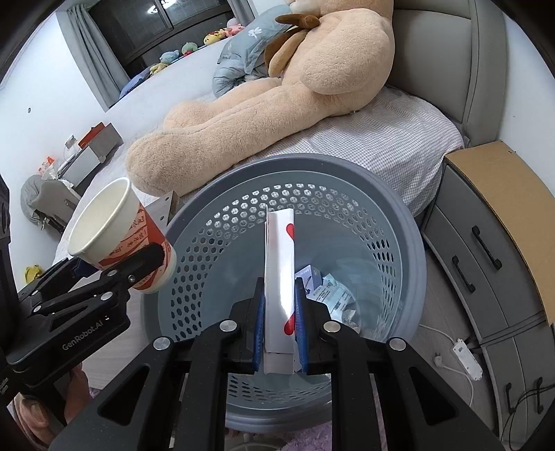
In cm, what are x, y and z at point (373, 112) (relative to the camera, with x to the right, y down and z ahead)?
(27.0, -35.4, 48.8)

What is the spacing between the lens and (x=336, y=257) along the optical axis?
1.030 feet

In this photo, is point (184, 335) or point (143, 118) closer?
point (184, 335)

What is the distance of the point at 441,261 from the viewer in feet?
1.851

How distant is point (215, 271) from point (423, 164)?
1.632ft

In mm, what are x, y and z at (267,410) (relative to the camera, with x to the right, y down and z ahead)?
(-7, 113, 105)

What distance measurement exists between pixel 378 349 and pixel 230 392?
0.465 feet

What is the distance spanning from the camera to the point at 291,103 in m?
0.429

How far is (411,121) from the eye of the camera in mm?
425

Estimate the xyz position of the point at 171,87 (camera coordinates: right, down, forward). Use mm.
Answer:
(-849, -1181, 1213)

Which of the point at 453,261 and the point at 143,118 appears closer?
the point at 453,261

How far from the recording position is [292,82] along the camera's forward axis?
19.31 inches

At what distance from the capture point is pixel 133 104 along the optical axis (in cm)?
119.6

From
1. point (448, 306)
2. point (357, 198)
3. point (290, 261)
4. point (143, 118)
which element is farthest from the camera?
point (143, 118)

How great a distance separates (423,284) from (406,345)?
0.066 m

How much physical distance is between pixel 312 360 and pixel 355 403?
0.024 meters

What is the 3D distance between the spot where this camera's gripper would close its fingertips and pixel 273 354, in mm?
38

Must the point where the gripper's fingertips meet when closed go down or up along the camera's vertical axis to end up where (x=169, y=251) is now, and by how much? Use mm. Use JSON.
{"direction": "up", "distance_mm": 24}

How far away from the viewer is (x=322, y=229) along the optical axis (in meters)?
0.290

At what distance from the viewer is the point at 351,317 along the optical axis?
1.022ft

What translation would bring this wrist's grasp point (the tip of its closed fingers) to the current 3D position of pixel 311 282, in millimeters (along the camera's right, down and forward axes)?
(55, 42, 228)

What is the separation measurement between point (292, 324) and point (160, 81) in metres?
1.887

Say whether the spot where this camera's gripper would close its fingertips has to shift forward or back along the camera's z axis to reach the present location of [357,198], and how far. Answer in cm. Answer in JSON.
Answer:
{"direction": "forward", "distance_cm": 6.9}

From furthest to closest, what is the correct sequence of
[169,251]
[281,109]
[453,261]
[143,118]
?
[143,118], [453,261], [281,109], [169,251]

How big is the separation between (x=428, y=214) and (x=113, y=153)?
6.925 feet

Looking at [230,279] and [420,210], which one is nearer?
[230,279]

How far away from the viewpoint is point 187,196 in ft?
1.569
